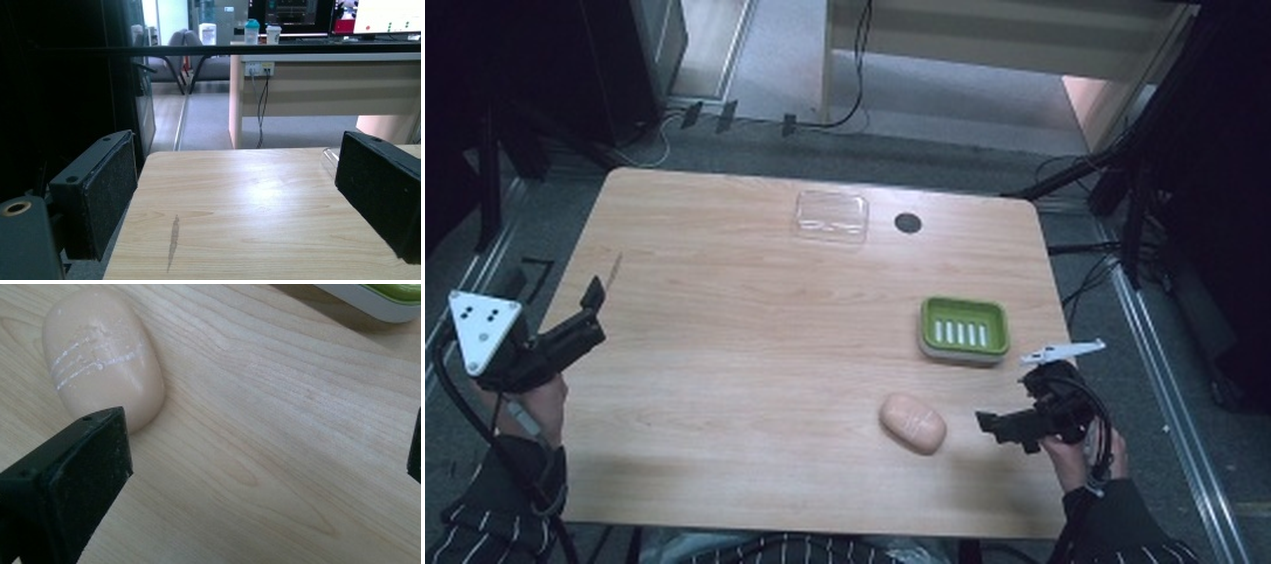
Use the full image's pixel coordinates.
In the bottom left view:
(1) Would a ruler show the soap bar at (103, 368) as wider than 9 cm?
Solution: No
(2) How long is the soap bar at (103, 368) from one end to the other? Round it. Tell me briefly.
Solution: It's 9 cm long.
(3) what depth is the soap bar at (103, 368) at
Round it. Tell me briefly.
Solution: The camera is 15 cm from the soap bar at (103, 368).
